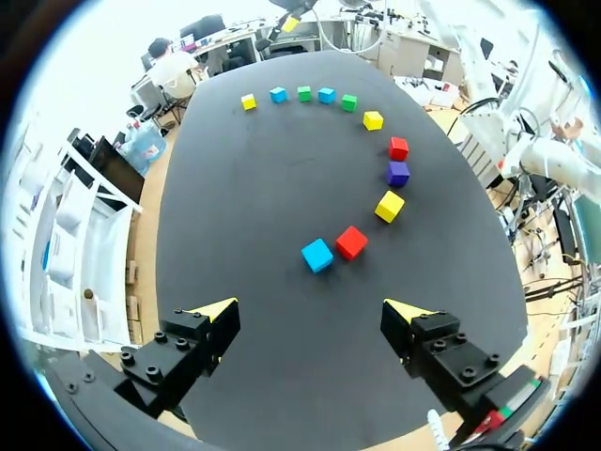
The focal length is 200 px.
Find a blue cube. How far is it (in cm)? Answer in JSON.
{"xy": [317, 256], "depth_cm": 24.5}
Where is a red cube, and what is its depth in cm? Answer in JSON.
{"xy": [351, 241], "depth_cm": 24.8}
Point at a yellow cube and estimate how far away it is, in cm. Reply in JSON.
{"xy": [391, 204], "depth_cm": 26.5}
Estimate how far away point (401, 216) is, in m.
0.289
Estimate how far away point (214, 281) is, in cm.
26.7
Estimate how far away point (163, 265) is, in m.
0.281
